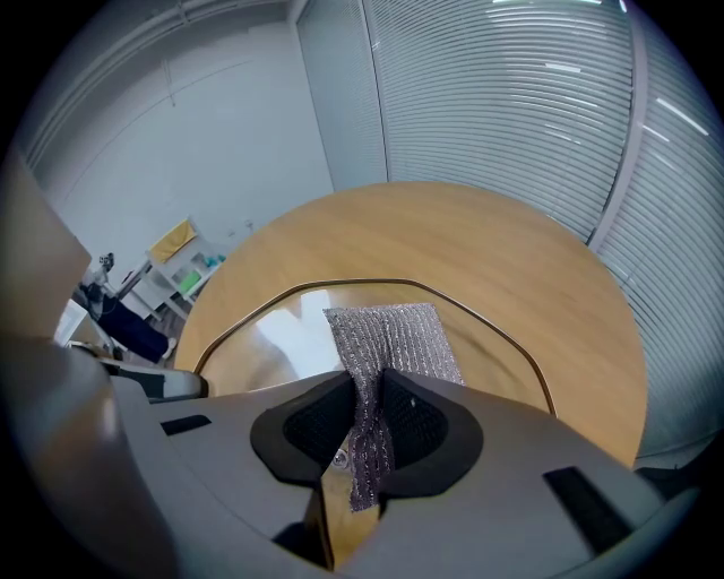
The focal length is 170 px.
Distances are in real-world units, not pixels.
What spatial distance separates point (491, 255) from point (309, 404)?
32.7 cm

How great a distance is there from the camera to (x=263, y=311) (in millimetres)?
248

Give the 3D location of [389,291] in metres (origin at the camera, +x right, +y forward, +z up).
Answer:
(0.030, 0.238, -0.004)

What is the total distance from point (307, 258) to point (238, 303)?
0.16 metres

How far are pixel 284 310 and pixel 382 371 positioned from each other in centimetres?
19.6

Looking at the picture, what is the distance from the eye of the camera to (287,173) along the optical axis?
1.54 meters

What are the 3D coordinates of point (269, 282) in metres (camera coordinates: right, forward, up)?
(-0.186, 0.297, 0.011)

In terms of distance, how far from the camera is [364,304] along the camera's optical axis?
230 millimetres

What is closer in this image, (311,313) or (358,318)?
(358,318)

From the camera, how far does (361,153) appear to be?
1.03 metres

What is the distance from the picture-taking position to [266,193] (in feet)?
5.18

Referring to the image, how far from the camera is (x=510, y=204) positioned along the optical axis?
39.0 centimetres

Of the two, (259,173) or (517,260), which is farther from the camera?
(259,173)

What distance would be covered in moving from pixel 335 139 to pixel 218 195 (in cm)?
133.8

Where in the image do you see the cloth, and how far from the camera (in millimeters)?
(389, 338), 113 millimeters

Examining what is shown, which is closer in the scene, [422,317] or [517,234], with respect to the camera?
[422,317]

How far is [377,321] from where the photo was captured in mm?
115

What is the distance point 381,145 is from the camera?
83.7 cm
